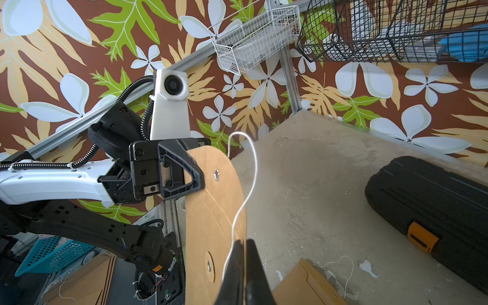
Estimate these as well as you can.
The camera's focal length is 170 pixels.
### The black case at (436, 211): how far in front of the fingers, along the direction the hand points?
172 millimeters

### Say whether the arm needs to shift left or right to align with the black case at (436, 211).
right

